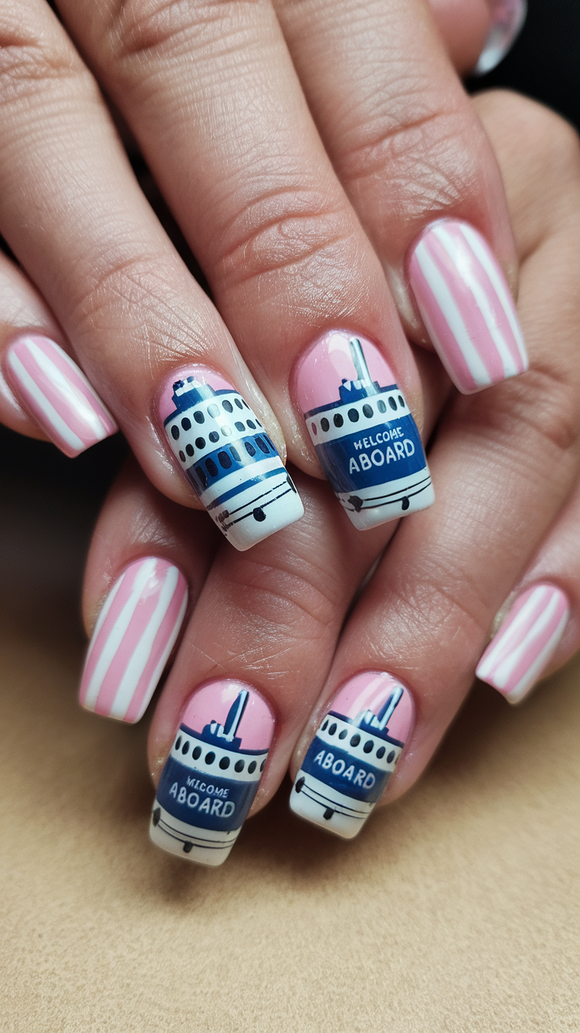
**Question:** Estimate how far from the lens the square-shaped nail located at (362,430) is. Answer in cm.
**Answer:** 9cm

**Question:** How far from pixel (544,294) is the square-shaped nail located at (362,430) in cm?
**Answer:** 3cm

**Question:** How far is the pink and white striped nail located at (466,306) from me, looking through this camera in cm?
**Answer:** 10cm

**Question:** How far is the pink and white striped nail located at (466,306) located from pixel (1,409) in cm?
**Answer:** 5cm

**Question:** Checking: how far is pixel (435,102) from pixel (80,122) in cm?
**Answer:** 3cm

